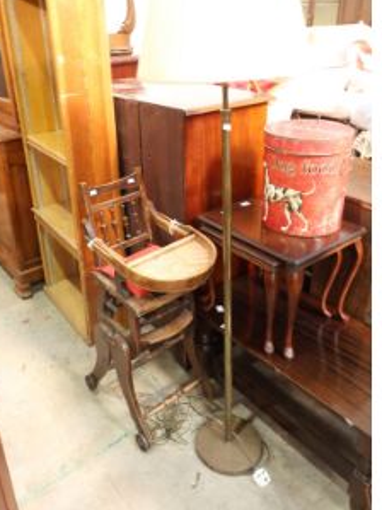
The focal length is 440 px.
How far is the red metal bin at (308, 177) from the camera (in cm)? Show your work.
Edges: (308, 118), (308, 237)
Physical size: about 35.3 cm
Size in pixels = 237 - 118 = 119 px
Distance = focal length * physical size / size in pixels = 440 * 35.3 / 119 = 130.5 cm
